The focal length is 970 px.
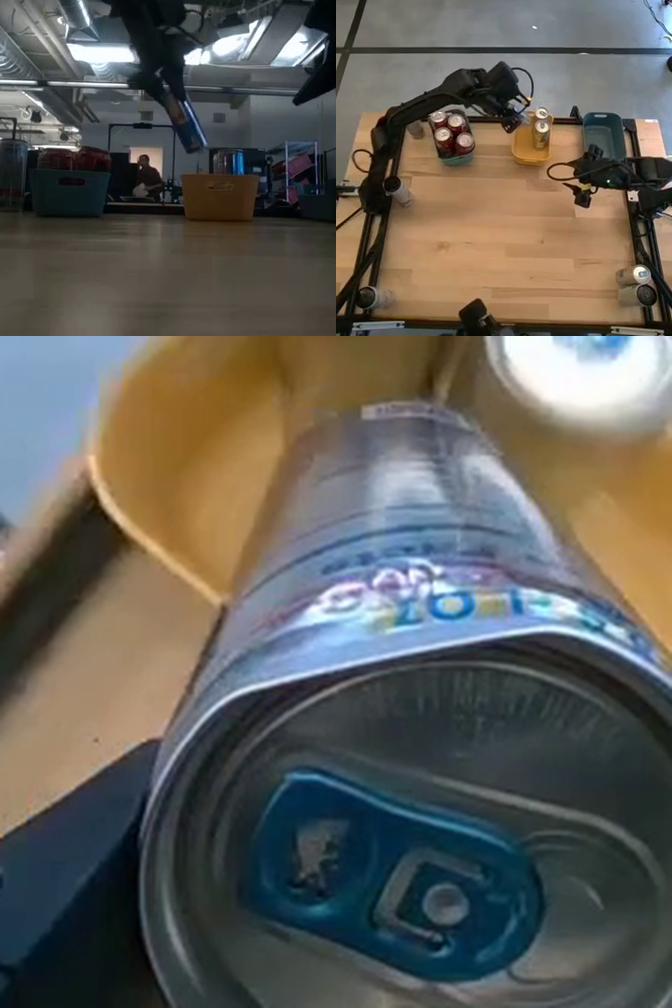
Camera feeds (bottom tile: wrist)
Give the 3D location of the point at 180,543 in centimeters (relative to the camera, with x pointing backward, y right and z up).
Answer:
(-32.2, -5.3, 4.3)

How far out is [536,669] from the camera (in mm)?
82

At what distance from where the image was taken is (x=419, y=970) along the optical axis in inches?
3.46

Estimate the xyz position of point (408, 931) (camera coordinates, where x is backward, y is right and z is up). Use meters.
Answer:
(-0.087, 0.006, -0.023)

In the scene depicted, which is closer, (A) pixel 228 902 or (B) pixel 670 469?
(A) pixel 228 902

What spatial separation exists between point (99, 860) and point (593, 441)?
0.178 meters

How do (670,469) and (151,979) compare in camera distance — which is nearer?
(151,979)

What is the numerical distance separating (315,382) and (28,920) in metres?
0.234

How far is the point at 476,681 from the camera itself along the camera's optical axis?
82mm

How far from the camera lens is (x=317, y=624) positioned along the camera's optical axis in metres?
0.086

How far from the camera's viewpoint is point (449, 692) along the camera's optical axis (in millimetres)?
82

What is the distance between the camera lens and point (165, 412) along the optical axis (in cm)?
29.5

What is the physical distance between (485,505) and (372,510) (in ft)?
0.045

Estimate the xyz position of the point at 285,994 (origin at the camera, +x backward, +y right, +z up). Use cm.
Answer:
(-8.8, -0.5, -2.9)

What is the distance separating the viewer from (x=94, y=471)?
26.2cm

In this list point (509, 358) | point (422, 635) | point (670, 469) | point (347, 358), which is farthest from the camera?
point (670, 469)

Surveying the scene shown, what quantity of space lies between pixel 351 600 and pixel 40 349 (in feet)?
4.211

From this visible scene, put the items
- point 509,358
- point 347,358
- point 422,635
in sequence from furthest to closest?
point 347,358
point 509,358
point 422,635

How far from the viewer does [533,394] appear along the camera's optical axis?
0.217 m

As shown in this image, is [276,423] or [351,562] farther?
[276,423]

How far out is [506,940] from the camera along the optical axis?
0.286ft
